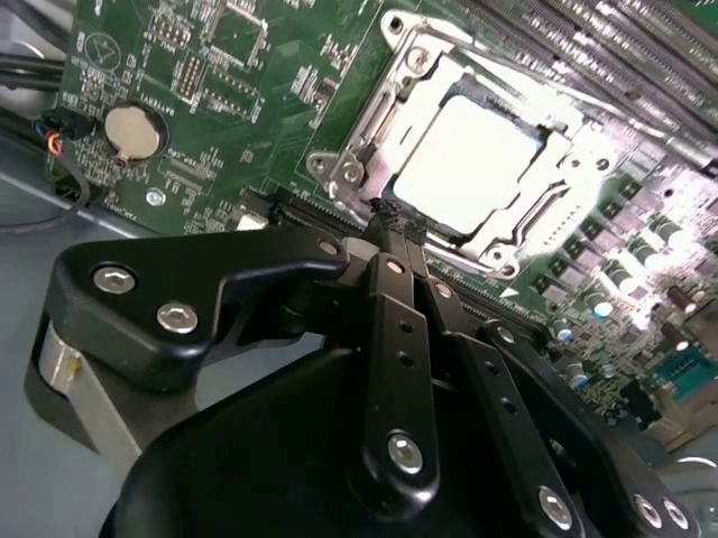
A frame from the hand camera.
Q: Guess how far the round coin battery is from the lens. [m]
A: ~0.164 m
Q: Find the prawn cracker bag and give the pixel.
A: prawn cracker bag not visible
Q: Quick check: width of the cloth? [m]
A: not in the image
